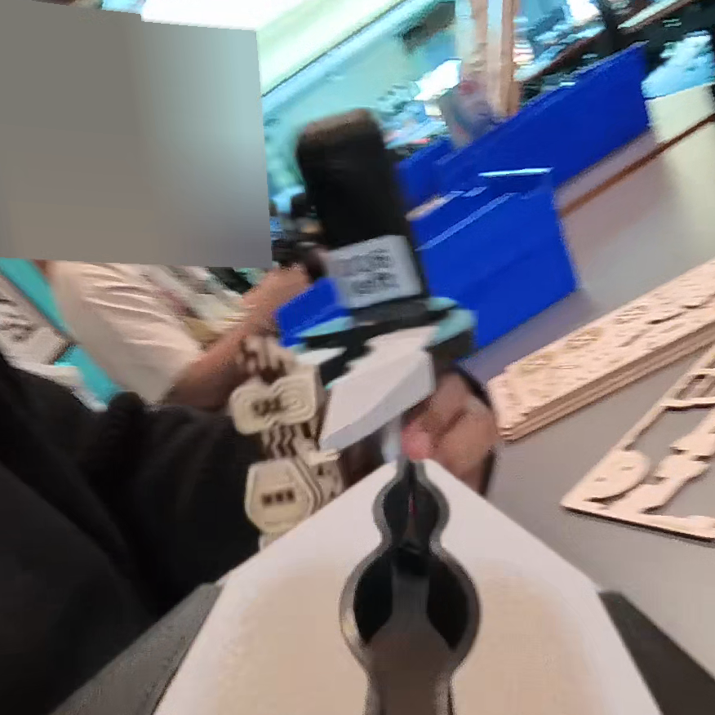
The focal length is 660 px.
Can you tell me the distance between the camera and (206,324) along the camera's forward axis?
1347mm

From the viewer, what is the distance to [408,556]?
0.348m

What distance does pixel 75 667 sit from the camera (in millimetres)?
252

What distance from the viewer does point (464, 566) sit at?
0.309 feet

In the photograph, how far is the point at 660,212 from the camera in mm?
675

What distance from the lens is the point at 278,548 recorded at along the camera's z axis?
10.0 cm

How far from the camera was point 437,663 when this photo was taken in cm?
27.1

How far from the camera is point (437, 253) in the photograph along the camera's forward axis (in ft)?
1.911
